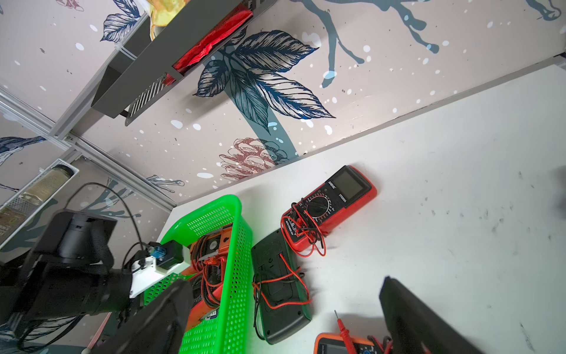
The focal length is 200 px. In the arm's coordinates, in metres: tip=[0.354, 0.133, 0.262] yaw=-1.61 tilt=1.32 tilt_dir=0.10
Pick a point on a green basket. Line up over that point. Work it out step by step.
Green basket: pixel (219, 336)
Where the gripper would land: below the image
Error right in the image ≈ -0.200 m
Error up in the image ≈ 0.024 m
Image right, in the arm's axes = (cos(yaw), sin(yaw)) = (cos(-1.61), sin(-1.61)) = (-0.039, -0.999)
Image up, in the arm's axes = (-sin(yaw), cos(yaw)) = (0.999, -0.039)
Move = error right × image right + error up × image up = -0.200 × (-0.039, -0.999) + 0.024 × (0.999, -0.039) = (0.032, 0.199) m
Goal = tip + move = (0.354, 0.133) + (0.032, 0.199) = (0.386, 0.332) m
Length of the move = √(0.032² + 0.199²) = 0.202 m
Lined up to begin with (within 0.02 m)? 0.202 ≥ 0.02, so no
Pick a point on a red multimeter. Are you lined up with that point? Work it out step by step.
Red multimeter: pixel (346, 192)
Where the gripper would land: below the image
Error right in the image ≈ 0.013 m
Error up in the image ≈ 0.222 m
Image right, in the arm's axes = (cos(yaw), sin(yaw)) = (cos(-1.61), sin(-1.61)) = (-0.039, -0.999)
Image up, in the arm's axes = (-sin(yaw), cos(yaw)) = (0.999, -0.039)
Move = error right × image right + error up × image up = 0.013 × (-0.039, -0.999) + 0.222 × (0.999, -0.039) = (0.221, -0.022) m
Goal = tip + move = (0.354, 0.133) + (0.221, -0.022) = (0.575, 0.111) m
Length of the move = √(0.221² + (-0.022)²) = 0.222 m
Lined up (within 0.02 m)? 0.222 ≥ 0.02, so no
